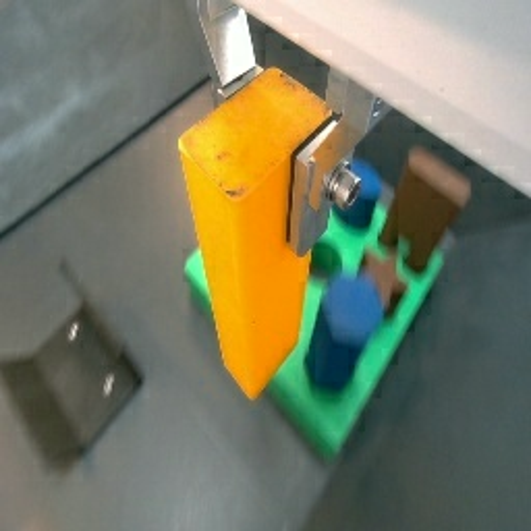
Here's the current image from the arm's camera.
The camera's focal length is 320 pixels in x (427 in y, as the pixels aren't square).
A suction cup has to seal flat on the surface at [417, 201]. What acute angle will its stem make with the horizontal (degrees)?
1

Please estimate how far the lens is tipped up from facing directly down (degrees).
34

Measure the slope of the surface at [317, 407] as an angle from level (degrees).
2

